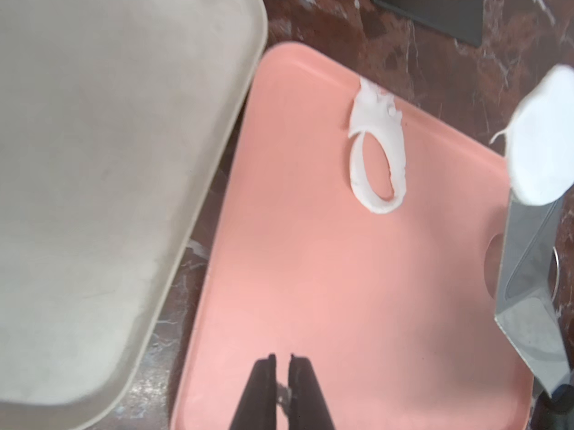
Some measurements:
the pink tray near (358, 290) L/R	Right
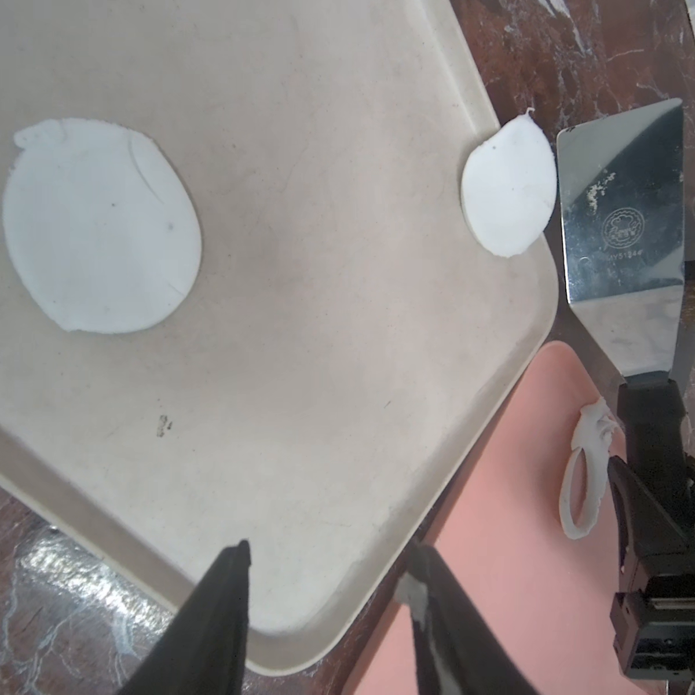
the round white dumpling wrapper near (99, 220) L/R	Left
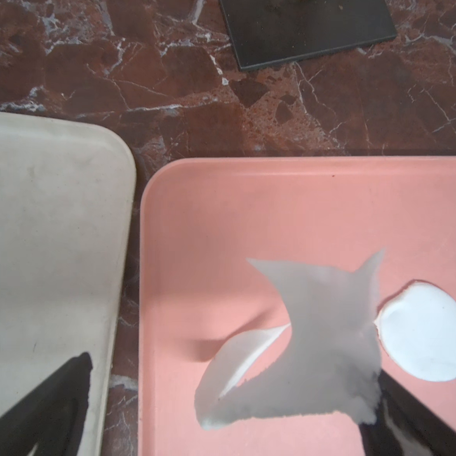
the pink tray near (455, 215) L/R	Right
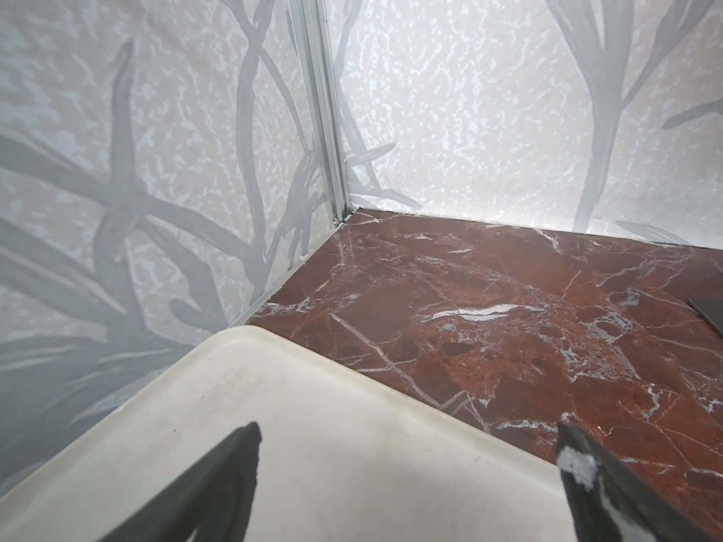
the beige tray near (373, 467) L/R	Left
